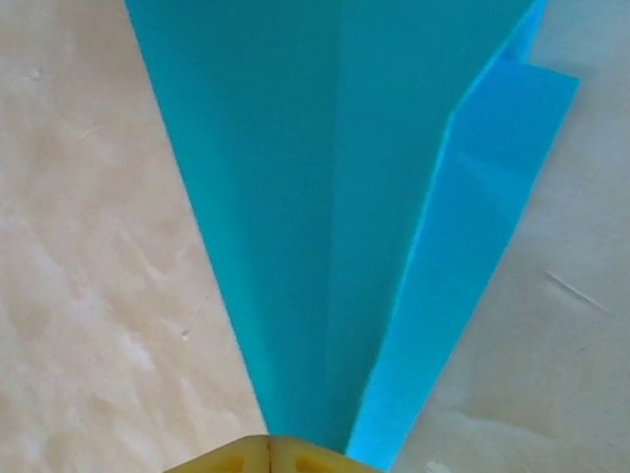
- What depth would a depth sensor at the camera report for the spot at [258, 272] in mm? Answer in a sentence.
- From where the picture was taken, the spot at [258, 272] is about 107 mm away.
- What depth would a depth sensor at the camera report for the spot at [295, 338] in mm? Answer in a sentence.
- From where the picture was taken, the spot at [295, 338] is about 103 mm away.
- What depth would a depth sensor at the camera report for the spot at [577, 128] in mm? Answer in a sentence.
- From where the picture was taken, the spot at [577, 128] is about 91 mm away.
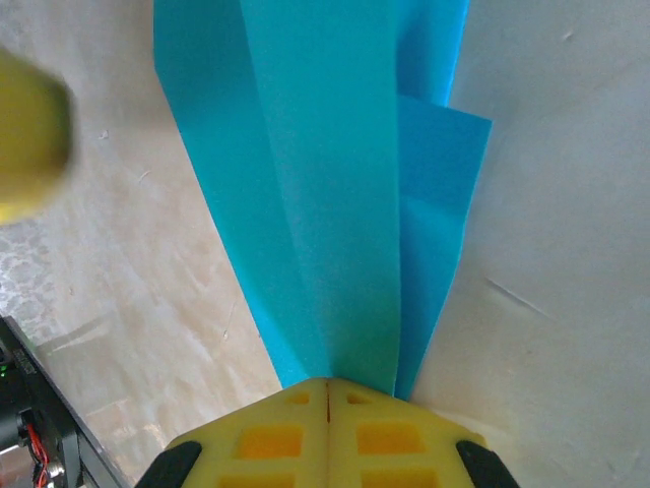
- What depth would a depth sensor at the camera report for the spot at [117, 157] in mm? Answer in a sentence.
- From where the picture was taken, the spot at [117, 157] is about 151 mm away.
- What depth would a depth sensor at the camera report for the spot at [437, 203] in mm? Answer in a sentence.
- From where the picture was taken, the spot at [437, 203] is about 69 mm away.
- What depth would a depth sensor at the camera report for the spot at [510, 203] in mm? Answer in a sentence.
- From where the picture was taken, the spot at [510, 203] is about 62 mm away.
